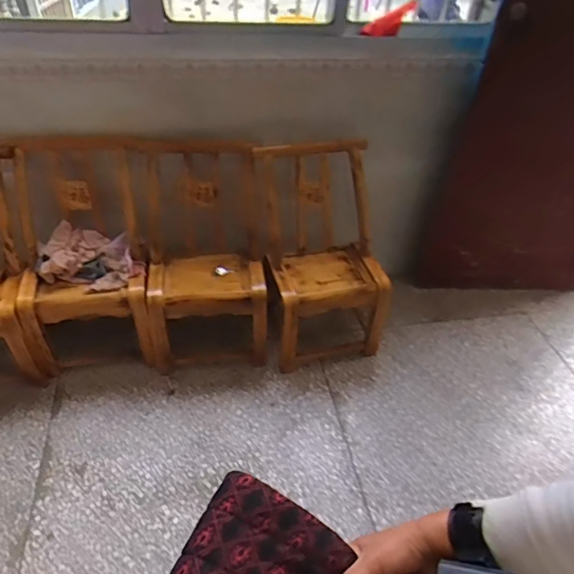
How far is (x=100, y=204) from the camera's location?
1.569m

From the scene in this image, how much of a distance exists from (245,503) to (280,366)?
4.058 ft

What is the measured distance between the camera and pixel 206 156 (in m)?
1.550

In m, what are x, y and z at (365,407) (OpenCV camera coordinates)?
(0.276, 0.423, 1.649)

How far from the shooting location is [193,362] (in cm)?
167.8

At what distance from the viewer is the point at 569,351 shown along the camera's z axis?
71.76 inches

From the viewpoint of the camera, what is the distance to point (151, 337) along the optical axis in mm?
1598

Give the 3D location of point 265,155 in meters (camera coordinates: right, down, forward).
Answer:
(-0.070, -0.430, 1.533)

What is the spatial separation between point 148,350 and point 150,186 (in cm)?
56.3

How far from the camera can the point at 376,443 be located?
154.2cm

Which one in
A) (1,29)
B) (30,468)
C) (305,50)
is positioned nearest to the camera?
(1,29)

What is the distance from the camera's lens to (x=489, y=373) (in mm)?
1761

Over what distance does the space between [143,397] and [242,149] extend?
90.8cm

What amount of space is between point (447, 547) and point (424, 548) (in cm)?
2.3

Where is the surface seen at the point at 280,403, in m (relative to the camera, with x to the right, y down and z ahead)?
(-0.021, 0.410, 1.639)

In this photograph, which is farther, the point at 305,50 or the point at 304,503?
the point at 305,50

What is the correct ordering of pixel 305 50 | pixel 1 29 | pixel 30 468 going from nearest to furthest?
pixel 1 29 < pixel 30 468 < pixel 305 50

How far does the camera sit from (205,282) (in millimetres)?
1582

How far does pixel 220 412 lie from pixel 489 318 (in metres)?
1.176

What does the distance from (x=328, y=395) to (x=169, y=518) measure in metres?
0.649

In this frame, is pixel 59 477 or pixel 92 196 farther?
pixel 92 196

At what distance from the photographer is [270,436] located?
1.549 meters

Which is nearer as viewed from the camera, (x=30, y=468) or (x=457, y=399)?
(x=30, y=468)
